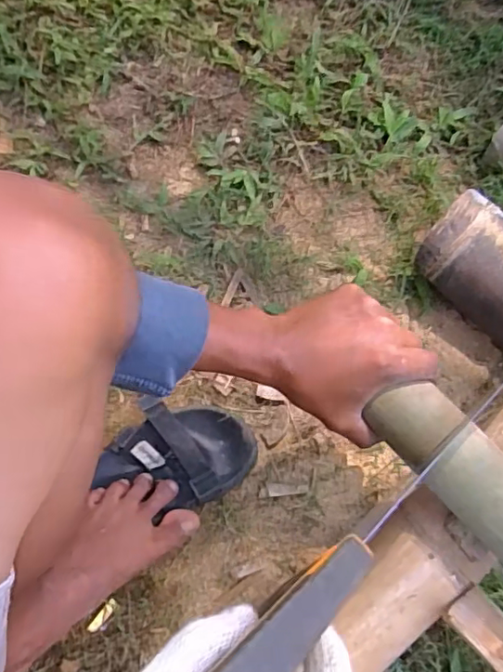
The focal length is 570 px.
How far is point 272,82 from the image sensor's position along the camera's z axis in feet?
2.63

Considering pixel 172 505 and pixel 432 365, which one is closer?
pixel 432 365

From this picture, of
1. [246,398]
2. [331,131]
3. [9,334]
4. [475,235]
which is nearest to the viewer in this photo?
[9,334]

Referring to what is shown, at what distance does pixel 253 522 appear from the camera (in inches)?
24.08

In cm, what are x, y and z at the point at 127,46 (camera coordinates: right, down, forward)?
(-17.0, -39.8, 82.9)

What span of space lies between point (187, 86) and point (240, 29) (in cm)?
11.3

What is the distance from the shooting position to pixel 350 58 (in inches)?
31.80

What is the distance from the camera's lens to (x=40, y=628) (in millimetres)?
476

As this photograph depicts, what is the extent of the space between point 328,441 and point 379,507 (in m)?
0.09

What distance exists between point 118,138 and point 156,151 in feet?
0.18

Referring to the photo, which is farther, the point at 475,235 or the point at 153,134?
the point at 153,134

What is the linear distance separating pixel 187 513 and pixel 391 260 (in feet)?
1.27

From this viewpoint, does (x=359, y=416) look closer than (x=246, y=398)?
Yes

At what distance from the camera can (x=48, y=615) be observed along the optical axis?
48.9 cm

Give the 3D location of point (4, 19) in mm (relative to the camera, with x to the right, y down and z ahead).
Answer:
(-337, -429, 827)

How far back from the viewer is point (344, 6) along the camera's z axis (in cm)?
84.4

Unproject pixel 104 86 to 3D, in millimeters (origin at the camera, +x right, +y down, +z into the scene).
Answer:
(-201, -340, 821)

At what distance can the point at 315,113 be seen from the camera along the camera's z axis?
776mm

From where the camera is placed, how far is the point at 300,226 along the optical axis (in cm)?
74.8

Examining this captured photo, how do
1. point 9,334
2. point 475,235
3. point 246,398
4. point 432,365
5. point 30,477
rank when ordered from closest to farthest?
point 9,334, point 30,477, point 432,365, point 475,235, point 246,398

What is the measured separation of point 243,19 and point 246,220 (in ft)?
1.00

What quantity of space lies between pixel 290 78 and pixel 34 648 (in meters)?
0.73

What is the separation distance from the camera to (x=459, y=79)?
80.2cm
